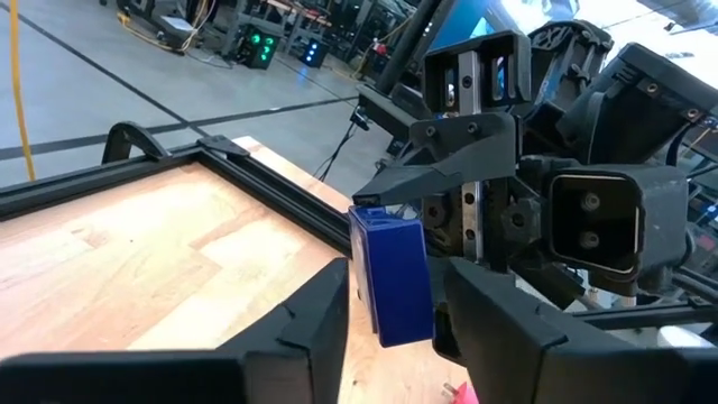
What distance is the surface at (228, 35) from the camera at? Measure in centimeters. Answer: 433.9 centimeters.
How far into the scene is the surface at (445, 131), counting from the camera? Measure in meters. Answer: 0.184 meters.
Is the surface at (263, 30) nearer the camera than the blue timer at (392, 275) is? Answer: Nope.
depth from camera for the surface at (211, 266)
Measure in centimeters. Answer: 38.1 centimeters.
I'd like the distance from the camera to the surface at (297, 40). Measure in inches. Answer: 220.2 inches.
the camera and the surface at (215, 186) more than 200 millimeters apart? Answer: Yep.
